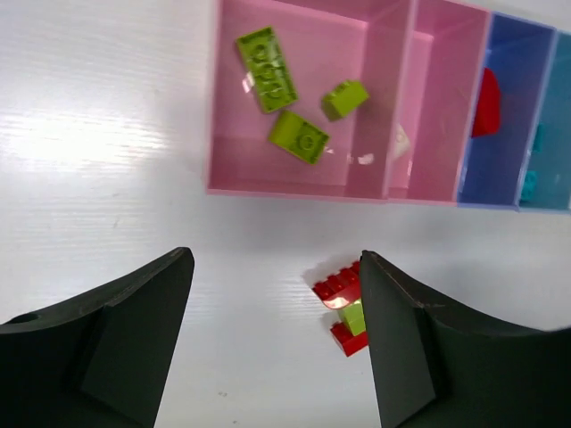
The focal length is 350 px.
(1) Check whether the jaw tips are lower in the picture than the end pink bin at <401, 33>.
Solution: Yes
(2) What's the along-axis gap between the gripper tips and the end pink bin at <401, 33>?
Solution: 21.0 centimeters
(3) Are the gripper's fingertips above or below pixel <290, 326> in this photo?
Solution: Above
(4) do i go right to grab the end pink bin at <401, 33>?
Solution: Yes
